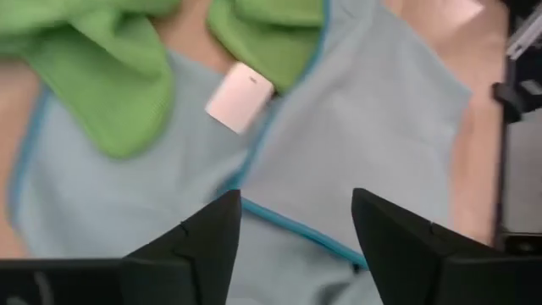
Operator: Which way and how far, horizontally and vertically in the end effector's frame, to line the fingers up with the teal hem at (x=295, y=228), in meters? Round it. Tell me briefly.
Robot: Move 0.01 meters right and 0.06 meters down.
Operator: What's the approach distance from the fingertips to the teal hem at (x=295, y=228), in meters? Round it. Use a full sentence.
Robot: Along the tool axis, the teal hem at (x=295, y=228) sits beyond the tool tip by 0.07 meters.
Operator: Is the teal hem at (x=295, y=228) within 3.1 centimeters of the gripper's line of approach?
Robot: No
